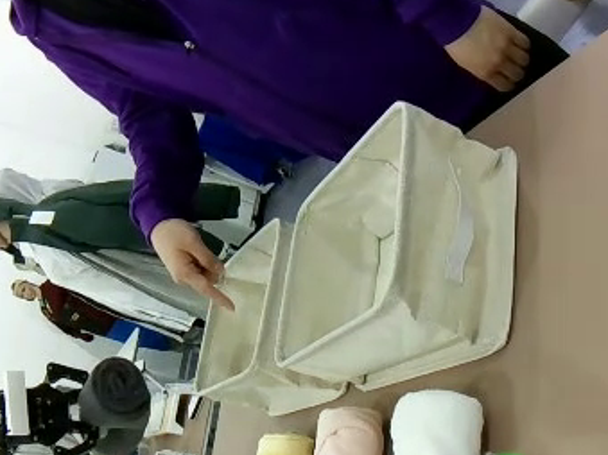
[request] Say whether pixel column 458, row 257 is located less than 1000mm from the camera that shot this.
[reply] Yes
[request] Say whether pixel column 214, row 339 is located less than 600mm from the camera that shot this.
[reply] No
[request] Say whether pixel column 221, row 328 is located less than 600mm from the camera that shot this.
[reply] No
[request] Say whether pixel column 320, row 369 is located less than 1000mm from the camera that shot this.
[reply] Yes
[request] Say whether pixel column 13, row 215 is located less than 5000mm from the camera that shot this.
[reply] Yes
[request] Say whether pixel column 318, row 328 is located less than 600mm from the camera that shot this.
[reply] No
